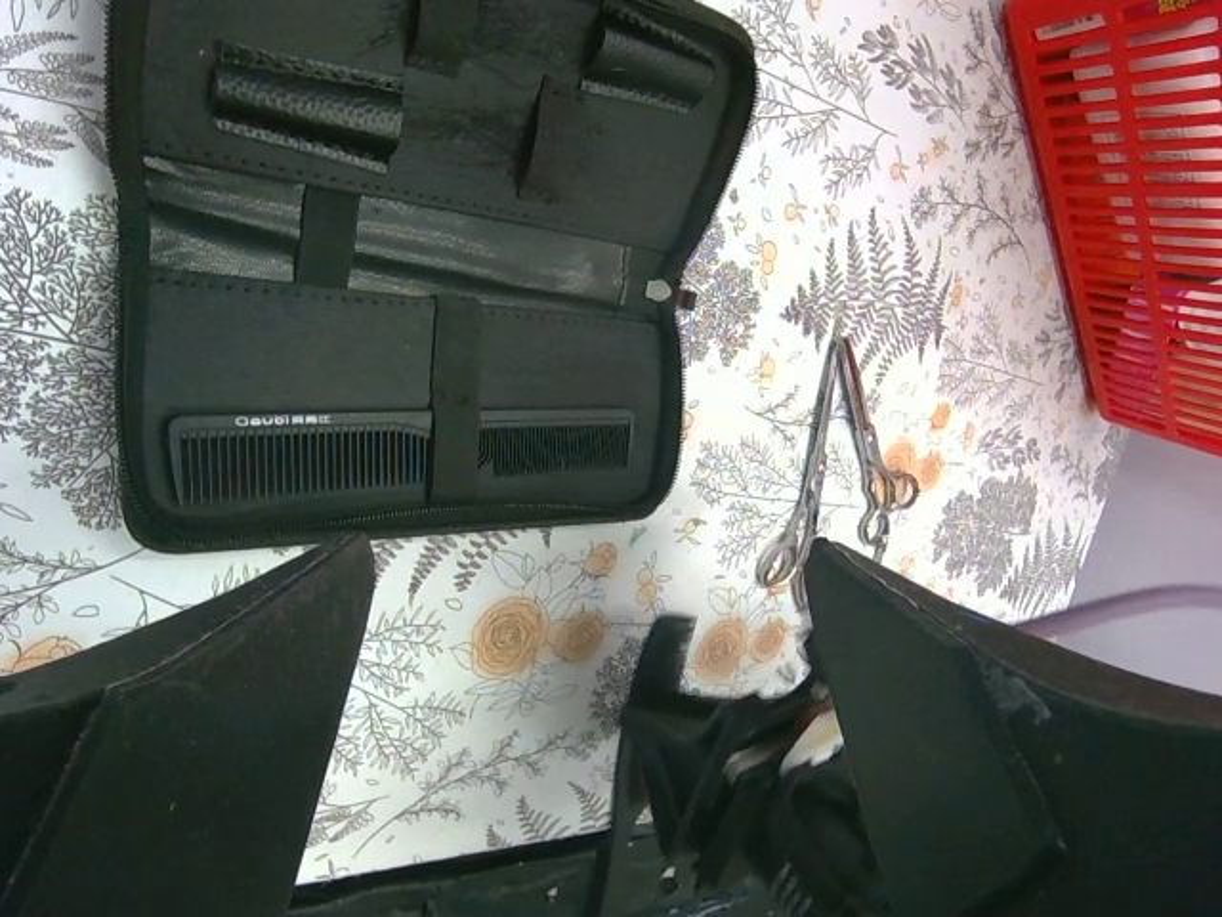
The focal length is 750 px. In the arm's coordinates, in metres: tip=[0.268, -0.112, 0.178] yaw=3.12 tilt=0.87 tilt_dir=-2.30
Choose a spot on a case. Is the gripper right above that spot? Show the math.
Case: pixel (413, 220)
Going straight down, the gripper lands at: (338, 431)
Error right in the picture ~ 0.030 m
Error up in the picture ~ 0.072 m
Picture right, in the arm's axes = (cos(yaw), sin(yaw)) = (cos(3.12), sin(3.12)) = (-1.000, 0.022)
Picture up, in the arm's axes = (-sin(yaw), cos(yaw)) = (-0.022, -1.000)
Move = error right * picture right + error up * picture up = 0.030 * (-1.000, 0.022) + 0.072 * (-0.022, -1.000) = (-0.032, -0.071) m
Target = tip + move = (0.268, -0.112) + (-0.032, -0.071) = (0.236, -0.183) m
Length of the move = sqrt((-0.032)**2 + (-0.071)**2) = 0.078 m
Lined up (within 0.02 m)? 0.078 >= 0.02, so no
